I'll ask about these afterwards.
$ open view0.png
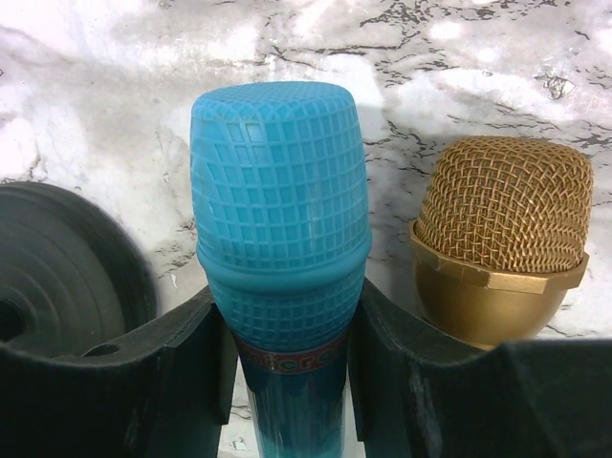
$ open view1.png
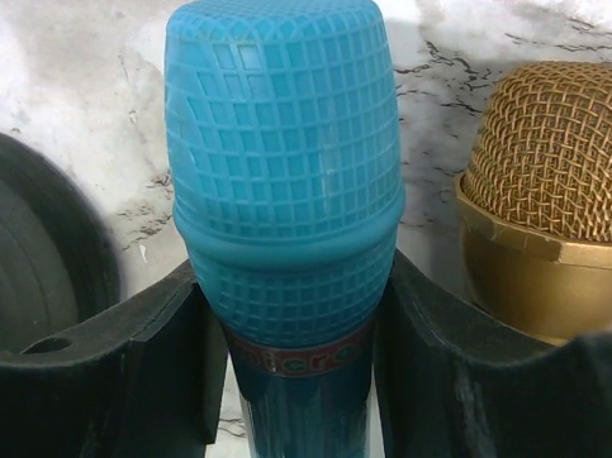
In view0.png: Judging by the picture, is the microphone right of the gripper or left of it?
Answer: right
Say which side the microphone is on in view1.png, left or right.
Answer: right
